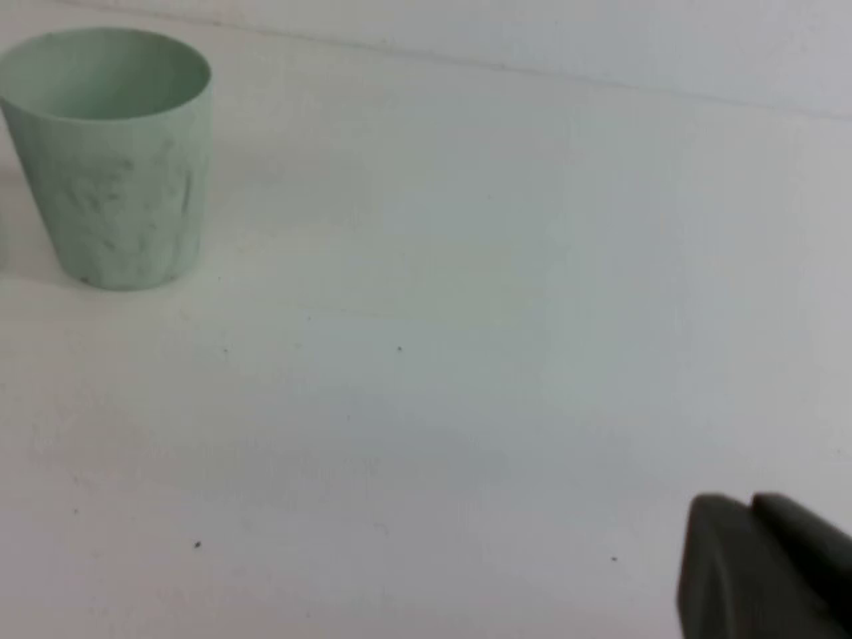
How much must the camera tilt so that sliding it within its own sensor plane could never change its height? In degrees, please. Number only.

49

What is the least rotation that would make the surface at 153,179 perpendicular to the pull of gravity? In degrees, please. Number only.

81

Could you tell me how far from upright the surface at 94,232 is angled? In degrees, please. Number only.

10

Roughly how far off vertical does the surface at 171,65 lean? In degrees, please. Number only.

15

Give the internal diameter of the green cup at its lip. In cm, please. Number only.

7.4

